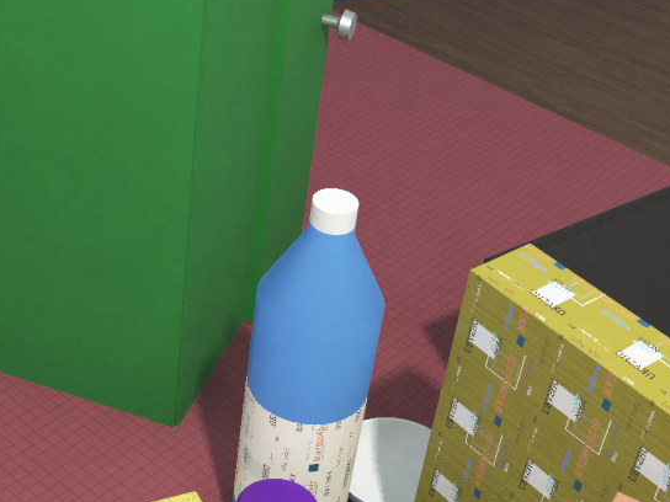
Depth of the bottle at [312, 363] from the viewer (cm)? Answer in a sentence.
By my estimate, the bottle at [312, 363] is 80.1 cm from the camera.
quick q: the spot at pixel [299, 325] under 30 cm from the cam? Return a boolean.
false
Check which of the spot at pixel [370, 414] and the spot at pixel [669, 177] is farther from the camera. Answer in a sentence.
From the camera's viewpoint, the farther of the spot at pixel [370, 414] and the spot at pixel [669, 177] is the spot at pixel [669, 177].
